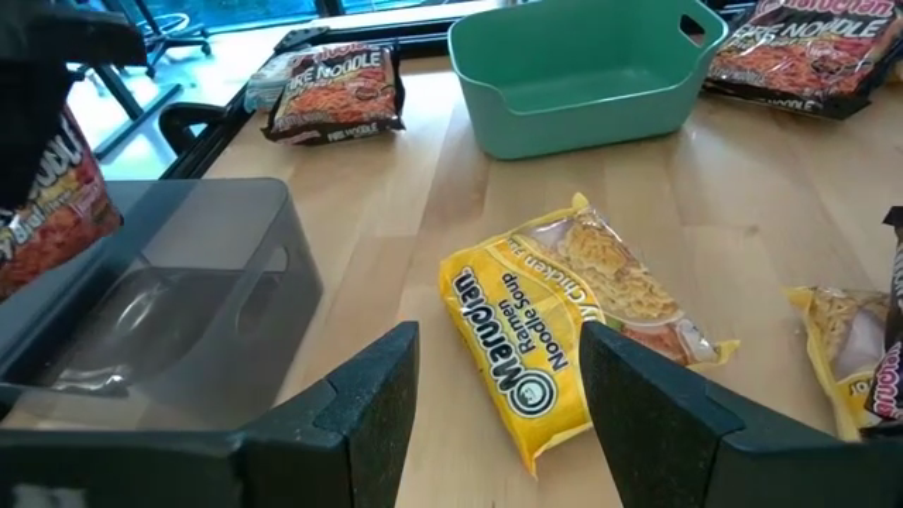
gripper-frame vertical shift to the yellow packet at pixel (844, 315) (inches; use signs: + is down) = 1.8
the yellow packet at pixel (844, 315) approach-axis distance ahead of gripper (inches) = 4.0
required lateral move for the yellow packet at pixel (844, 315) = right
